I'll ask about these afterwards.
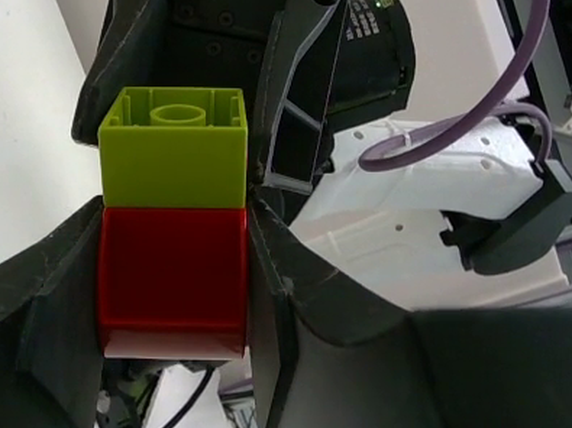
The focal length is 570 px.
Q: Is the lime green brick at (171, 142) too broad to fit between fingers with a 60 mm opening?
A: nope
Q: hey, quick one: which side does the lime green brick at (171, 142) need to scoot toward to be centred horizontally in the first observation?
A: right
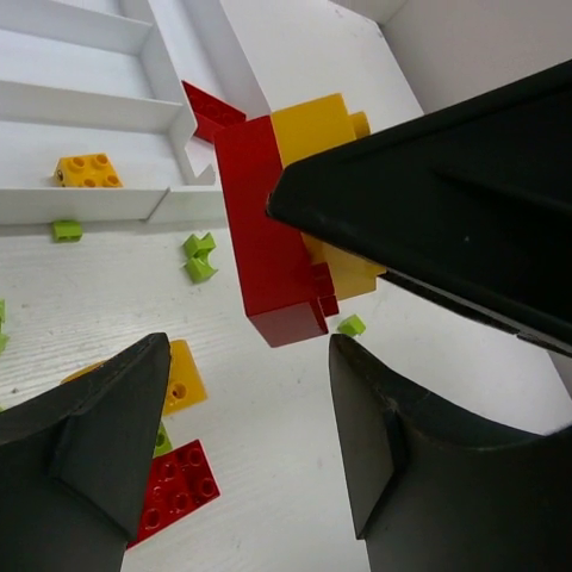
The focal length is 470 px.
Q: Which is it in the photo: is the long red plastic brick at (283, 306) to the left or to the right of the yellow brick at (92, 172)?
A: right
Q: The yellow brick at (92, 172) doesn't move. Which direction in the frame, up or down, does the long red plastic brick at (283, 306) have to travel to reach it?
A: up
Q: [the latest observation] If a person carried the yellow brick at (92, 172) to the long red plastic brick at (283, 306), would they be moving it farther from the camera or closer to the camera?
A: closer
